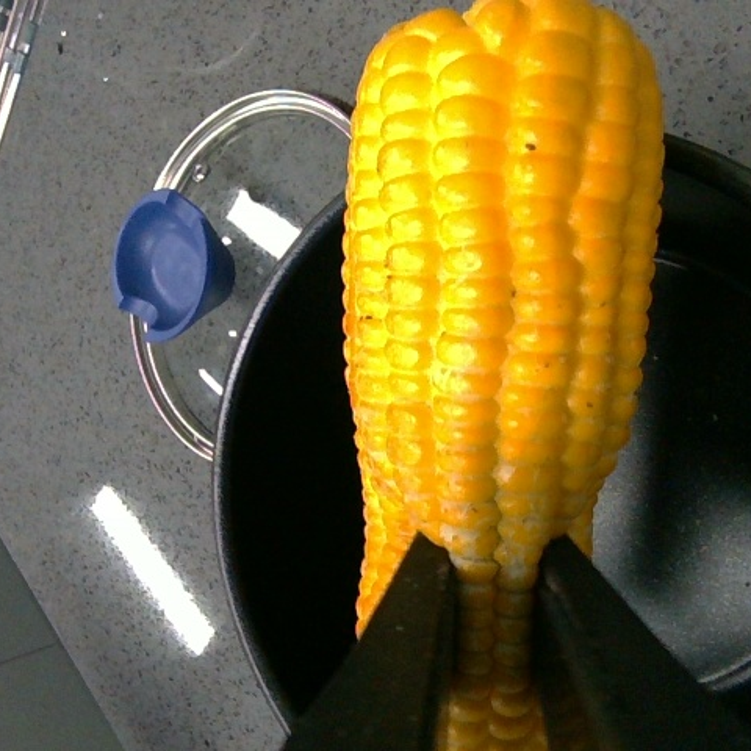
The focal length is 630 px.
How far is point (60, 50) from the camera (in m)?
0.386
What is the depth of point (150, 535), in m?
0.332
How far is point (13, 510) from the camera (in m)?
0.414
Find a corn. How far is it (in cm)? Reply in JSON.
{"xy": [503, 218], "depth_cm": 8.1}
